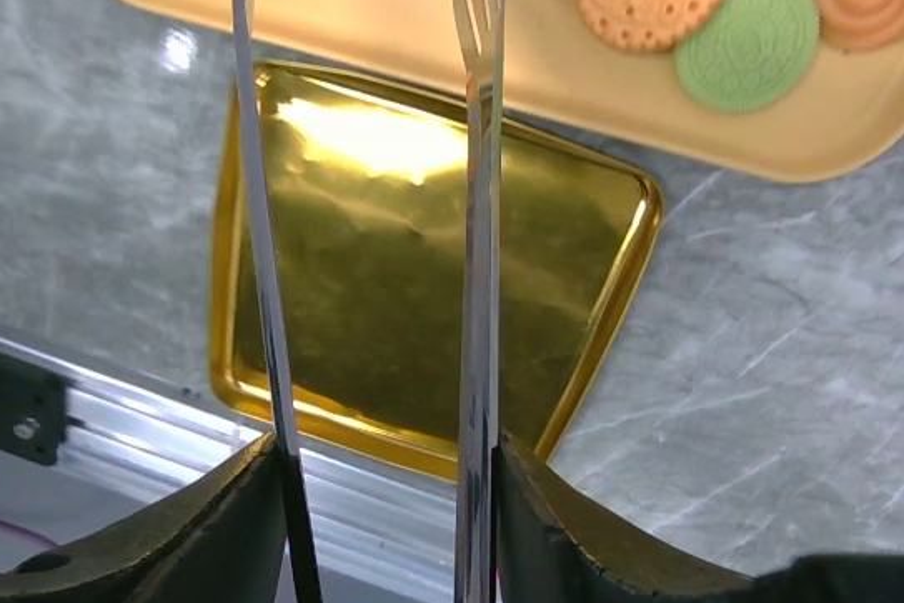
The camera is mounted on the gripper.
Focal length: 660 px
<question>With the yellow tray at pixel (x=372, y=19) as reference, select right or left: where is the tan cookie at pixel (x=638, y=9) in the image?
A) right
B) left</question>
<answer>A) right</answer>
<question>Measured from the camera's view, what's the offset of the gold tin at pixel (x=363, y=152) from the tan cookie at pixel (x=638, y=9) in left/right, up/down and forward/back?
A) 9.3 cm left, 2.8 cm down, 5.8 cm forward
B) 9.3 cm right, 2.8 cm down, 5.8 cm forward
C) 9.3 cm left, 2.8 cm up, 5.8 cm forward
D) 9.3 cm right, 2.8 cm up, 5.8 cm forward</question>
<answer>A) 9.3 cm left, 2.8 cm down, 5.8 cm forward</answer>
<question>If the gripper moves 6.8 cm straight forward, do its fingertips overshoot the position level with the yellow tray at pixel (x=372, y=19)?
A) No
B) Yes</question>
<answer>A) No</answer>
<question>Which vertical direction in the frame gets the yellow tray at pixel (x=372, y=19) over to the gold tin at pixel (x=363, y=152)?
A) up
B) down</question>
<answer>B) down</answer>
